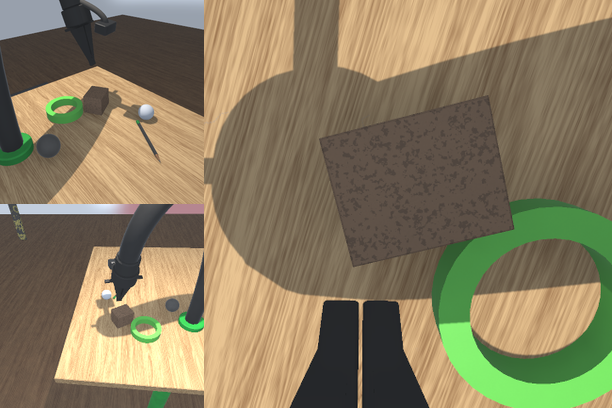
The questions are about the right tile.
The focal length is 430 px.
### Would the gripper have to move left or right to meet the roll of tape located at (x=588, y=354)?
Right

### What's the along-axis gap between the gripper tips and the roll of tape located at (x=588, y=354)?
About 84 millimeters

